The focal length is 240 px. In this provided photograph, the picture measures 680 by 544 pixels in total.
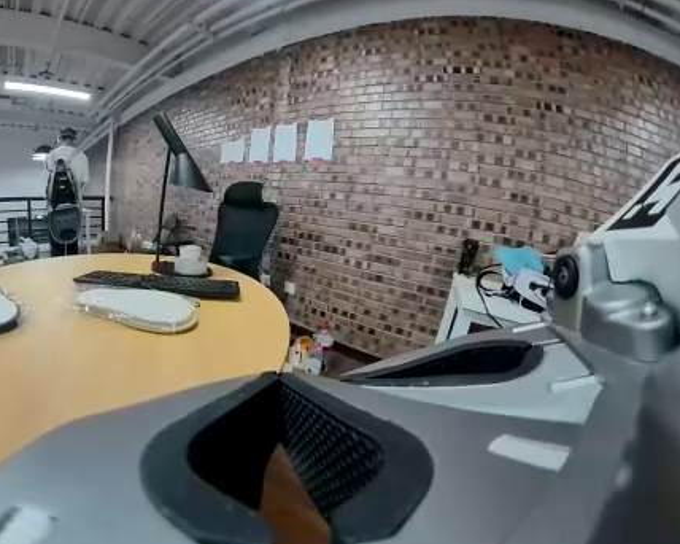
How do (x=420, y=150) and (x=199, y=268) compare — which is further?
(x=420, y=150)

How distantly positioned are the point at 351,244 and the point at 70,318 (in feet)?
5.081

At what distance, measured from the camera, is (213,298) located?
55.8 cm

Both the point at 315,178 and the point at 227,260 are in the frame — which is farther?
the point at 315,178

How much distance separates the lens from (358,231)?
64.83 inches

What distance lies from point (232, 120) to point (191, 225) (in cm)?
123.8

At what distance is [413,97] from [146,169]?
3503mm

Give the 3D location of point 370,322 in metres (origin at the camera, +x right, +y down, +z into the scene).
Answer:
(0.222, 0.351, 1.716)

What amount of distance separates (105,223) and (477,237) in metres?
5.619

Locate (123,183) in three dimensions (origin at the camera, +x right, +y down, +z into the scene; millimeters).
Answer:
(-3724, -1578, 2935)

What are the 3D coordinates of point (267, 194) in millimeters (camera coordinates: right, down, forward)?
(-582, -647, 1864)

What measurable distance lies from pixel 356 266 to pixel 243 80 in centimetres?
202.6

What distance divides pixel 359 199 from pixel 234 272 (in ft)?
3.502

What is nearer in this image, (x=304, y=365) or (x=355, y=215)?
(x=304, y=365)

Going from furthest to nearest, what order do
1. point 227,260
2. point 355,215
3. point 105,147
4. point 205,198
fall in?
point 105,147 → point 205,198 → point 355,215 → point 227,260

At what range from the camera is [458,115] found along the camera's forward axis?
129.1 cm

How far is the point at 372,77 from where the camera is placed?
140.6 centimetres

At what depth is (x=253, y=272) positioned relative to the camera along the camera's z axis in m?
1.402

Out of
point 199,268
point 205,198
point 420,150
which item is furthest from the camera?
point 205,198

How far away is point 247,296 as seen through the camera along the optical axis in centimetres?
62.1

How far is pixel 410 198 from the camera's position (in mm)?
1489

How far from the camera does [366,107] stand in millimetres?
1468

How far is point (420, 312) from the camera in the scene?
158.5 cm
